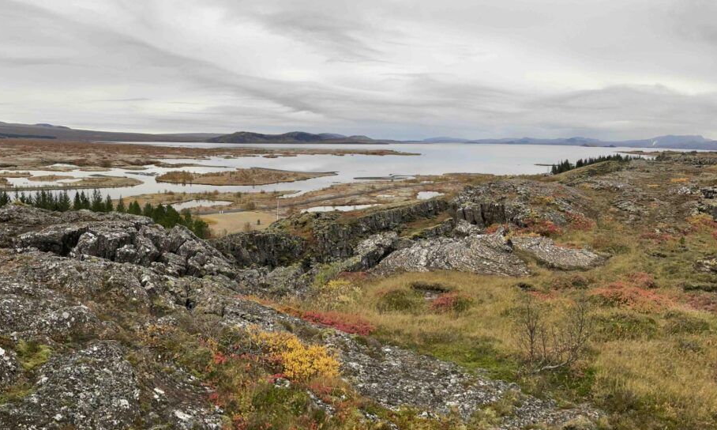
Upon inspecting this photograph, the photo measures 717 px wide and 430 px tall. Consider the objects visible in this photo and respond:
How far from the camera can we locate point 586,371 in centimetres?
1510

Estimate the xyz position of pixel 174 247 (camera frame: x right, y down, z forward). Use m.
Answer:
(-14.44, 2.58, 30.78)

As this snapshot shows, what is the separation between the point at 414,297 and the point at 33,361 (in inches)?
873

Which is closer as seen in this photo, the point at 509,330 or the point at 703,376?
the point at 703,376

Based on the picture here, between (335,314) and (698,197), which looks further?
(698,197)

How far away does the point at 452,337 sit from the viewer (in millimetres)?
19658

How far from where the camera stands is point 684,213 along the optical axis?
52.5 metres

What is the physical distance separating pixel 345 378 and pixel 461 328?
928 cm

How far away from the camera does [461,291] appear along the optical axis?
29.2 metres

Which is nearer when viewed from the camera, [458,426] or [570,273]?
[458,426]

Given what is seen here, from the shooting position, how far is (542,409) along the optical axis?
12.8m

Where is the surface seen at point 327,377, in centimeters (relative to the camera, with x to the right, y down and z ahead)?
(-104, 530, 1308)

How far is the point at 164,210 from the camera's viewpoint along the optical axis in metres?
67.9

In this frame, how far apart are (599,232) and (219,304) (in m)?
43.3

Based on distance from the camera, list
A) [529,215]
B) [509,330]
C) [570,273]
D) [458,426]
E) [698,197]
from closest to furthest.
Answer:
[458,426] → [509,330] → [570,273] → [529,215] → [698,197]

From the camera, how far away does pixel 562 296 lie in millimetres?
26699

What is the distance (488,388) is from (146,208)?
66939 millimetres

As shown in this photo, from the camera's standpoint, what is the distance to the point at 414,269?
120 feet

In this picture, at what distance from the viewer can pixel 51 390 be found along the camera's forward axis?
29.1ft

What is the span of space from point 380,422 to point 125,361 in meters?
7.09

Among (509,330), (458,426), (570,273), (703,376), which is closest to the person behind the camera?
(458,426)

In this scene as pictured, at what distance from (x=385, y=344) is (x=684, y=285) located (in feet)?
77.2

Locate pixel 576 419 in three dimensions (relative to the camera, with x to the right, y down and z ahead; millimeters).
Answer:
(6280, 5915, 11881)
